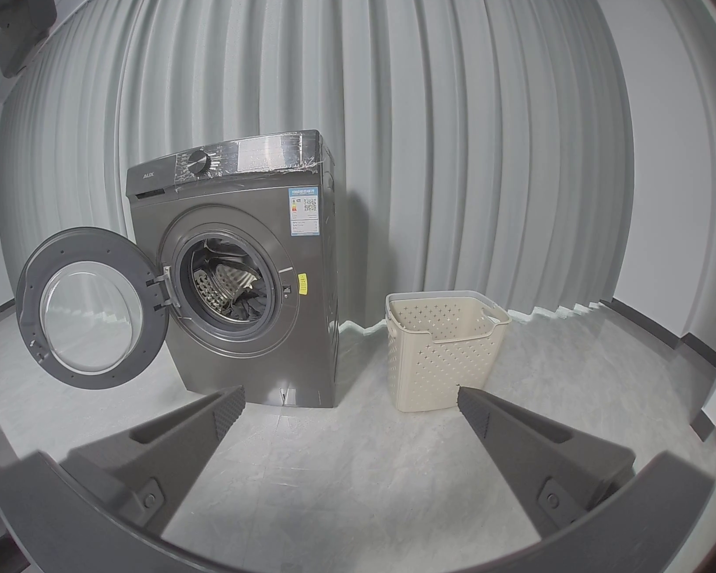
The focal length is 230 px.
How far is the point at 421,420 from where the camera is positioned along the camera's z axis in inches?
27.49

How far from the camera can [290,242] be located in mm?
517

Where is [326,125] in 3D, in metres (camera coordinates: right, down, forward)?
(-0.129, -0.696, 0.843)

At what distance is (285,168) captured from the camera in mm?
443

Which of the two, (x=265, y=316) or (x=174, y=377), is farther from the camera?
(x=174, y=377)

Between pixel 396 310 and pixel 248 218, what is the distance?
58.0cm

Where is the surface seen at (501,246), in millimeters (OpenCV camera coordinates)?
(785, -210, 1120)

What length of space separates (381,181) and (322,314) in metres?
0.71

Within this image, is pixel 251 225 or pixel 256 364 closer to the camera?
pixel 251 225

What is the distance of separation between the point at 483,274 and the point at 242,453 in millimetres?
1329

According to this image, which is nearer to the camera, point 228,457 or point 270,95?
point 228,457

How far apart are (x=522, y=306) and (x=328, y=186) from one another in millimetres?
1359

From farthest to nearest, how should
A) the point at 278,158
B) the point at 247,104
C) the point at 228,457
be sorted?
1. the point at 247,104
2. the point at 228,457
3. the point at 278,158

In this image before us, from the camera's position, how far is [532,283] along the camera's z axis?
119.8cm

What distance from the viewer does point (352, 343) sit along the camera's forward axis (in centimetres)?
112.5

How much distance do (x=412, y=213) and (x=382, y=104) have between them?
1.723 ft

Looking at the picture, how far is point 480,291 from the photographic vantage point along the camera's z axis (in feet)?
3.93

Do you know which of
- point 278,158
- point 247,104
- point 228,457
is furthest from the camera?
point 247,104

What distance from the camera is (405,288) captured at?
1.20m

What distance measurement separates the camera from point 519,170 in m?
0.95

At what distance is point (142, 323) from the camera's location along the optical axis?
0.49 m

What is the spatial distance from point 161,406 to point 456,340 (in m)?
1.08

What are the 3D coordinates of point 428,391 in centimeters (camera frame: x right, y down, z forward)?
(22.8, 33.9, 68.8)
